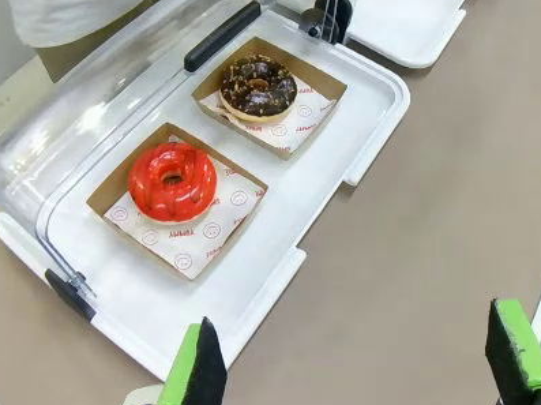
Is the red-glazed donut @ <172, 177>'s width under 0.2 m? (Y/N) Y
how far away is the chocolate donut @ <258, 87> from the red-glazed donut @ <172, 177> ~0.155 m
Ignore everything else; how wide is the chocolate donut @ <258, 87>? ~0.090 m
